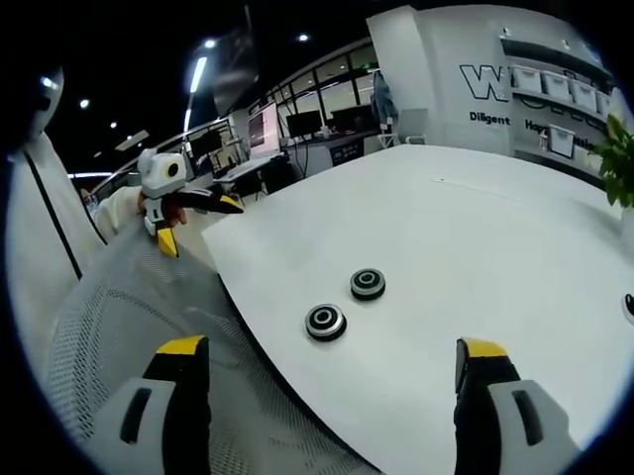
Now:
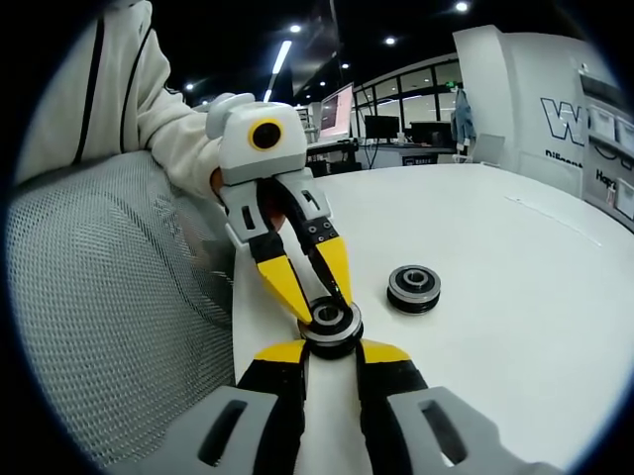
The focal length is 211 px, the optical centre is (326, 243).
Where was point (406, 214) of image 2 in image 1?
[348, 222]
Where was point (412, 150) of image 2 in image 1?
[338, 141]
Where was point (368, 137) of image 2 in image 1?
[292, 136]
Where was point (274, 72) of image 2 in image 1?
[192, 91]
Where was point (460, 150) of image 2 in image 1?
[384, 130]
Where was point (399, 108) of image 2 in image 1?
[318, 99]
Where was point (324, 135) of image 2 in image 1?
[254, 152]
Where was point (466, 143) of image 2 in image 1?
[389, 122]
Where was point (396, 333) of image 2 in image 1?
[365, 315]
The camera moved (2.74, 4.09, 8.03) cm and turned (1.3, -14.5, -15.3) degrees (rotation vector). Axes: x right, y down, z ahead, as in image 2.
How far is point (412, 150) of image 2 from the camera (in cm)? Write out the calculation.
In image 1: (338, 141)
Lens distortion: too large to triangulate
Depth by eye ≈ 192.8 cm
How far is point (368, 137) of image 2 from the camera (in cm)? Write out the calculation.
In image 1: (292, 136)
Lens distortion: too large to triangulate
Depth by eye ≈ 247.6 cm
